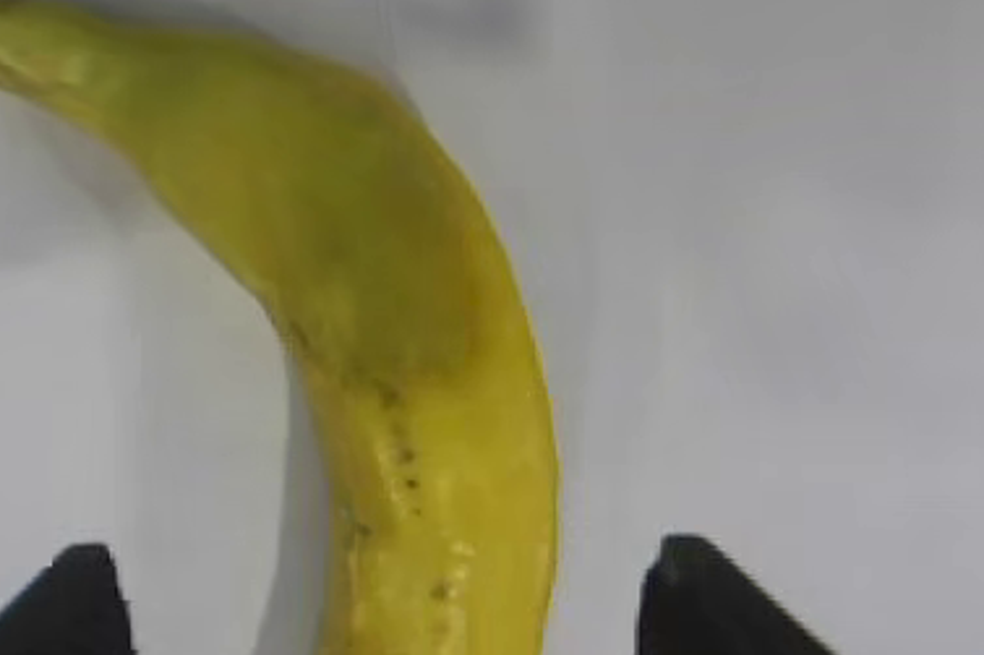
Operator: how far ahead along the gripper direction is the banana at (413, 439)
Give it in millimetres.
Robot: 46
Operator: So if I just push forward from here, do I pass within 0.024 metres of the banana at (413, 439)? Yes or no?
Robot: Yes.
